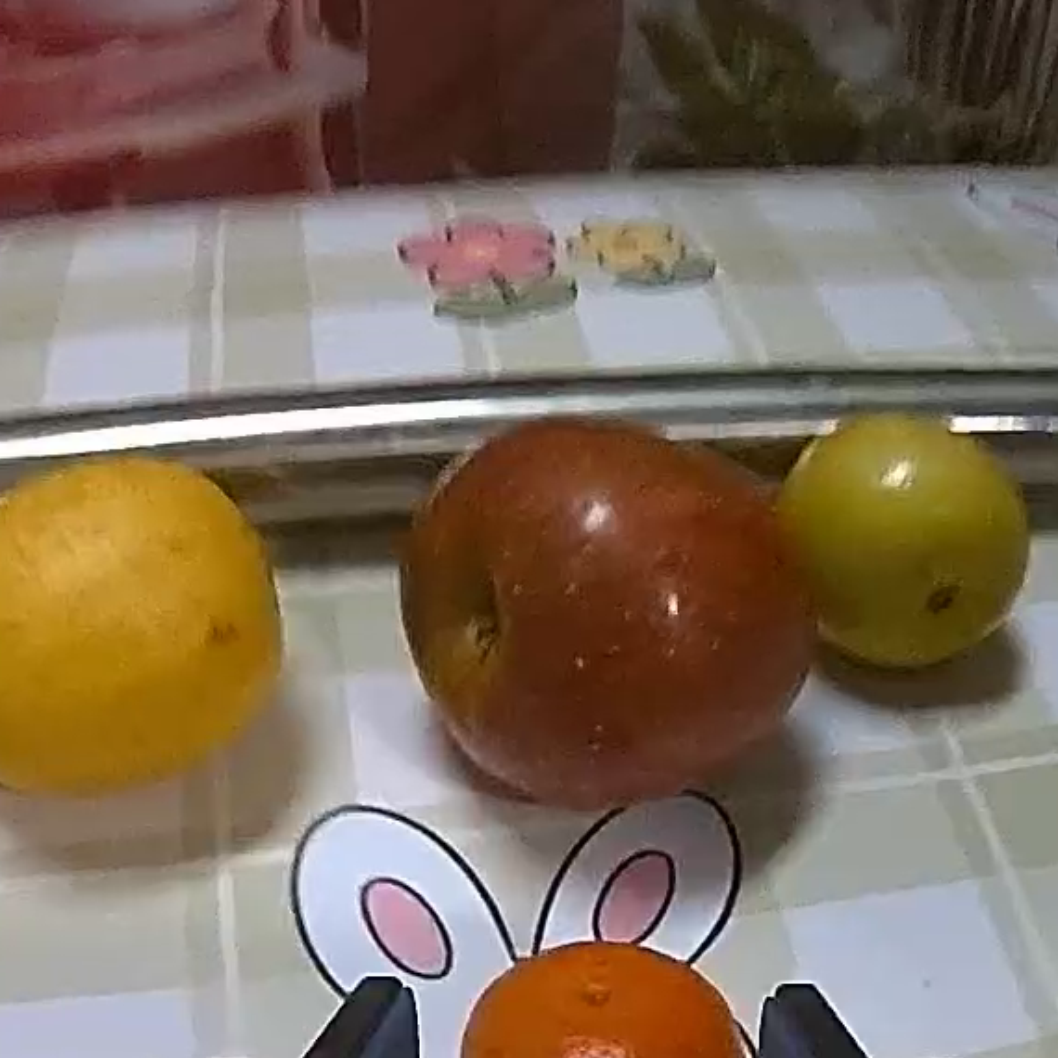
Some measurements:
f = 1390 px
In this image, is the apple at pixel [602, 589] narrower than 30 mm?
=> No
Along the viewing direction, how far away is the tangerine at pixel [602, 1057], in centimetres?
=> About 16.9 cm
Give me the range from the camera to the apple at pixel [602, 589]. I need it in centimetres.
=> About 20.0 cm
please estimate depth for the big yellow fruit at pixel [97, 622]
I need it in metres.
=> About 0.199 m
